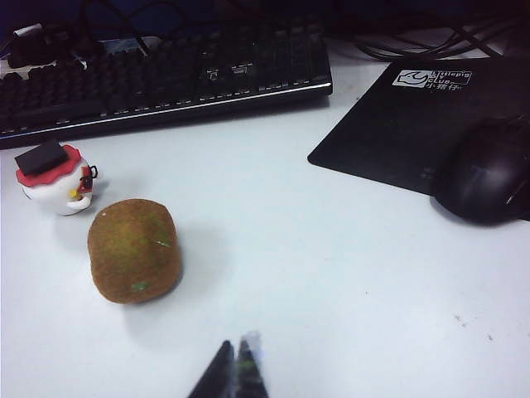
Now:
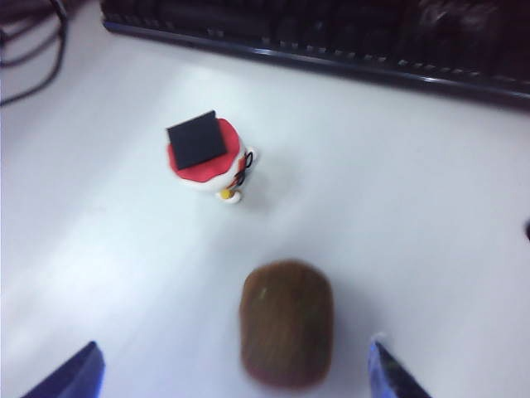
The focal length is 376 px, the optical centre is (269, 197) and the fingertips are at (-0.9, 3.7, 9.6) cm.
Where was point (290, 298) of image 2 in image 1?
[129, 210]
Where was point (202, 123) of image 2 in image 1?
[46, 145]
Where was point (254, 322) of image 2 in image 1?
[99, 232]
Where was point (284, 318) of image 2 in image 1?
[124, 221]
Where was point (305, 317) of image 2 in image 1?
[144, 217]
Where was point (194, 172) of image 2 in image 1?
[40, 178]
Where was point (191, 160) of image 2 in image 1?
[36, 164]
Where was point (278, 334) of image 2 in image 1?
[119, 228]
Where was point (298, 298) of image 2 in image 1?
[136, 208]
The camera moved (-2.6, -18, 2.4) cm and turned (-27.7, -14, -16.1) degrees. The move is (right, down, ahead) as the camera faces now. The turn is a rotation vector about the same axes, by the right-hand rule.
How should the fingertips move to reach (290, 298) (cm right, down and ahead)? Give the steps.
In image 1: (129, 210)
Lens distortion: small
With the camera's turn undone = (129, 210) rotated by (27.7, 14, 16.1) degrees = (245, -8)
Disparity in y = -8 - 298 = -306 px
Pixels from centre = -8 - 197 = -205 px
Depth = (focal length × move down - pixels from centre × move ahead) / disparity = (376 × (-18) - (-205) × 2.4) / (-306) = (-6768 - (-492)) / (-306) = -6276 / (-306) = 20.5 cm
Right of the camera = (x - centre x) × depth / focal length = (290 - 269) × 20.5 / 376 = 1.1 cm
Down from the camera = (y - centre y) × depth / focal length = (298 - 197) × 20.5 / 376 = 5.5 cm
From the fingertips = (right, down, depth) - fingertips = (1.1, 5.5, 20.5) - (-0.9, 3.7, 9.6) = (2.0, 1.8, 10.9) cm
Between the fingers? no
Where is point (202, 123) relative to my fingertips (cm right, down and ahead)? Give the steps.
In image 1: (46, 145)
Lens distortion: small
With the camera's turn undone = (46, 145) rotated by (27.7, 14, 16.1) degrees = (172, -112)
Disparity in y = -112 - 123 = -235 px
Pixels from centre = -112 - 197 = -309 px
Depth = (focal length × move down - pixels from centre × move ahead) / disparity = (376 × (-18) - (-309) × 2.4) / (-235) = (-6768 - (-741.6)) / (-235) = -6026.4 / (-235) = 25.6 cm
Right of the camera = (x - centre x) × depth / focal length = (202 - 269) × 25.6 / 376 = -4.6 cm
Down from the camera = (y - centre y) × depth / focal length = (123 - 197) × 25.6 / 376 = -5.0 cm
From the fingertips = (right, down, depth) - fingertips = (-4.6, -5.0, 25.6) - (-0.9, 3.7, 9.6) = (-3.7, -8.7, 16.0) cm
Between the fingers? no
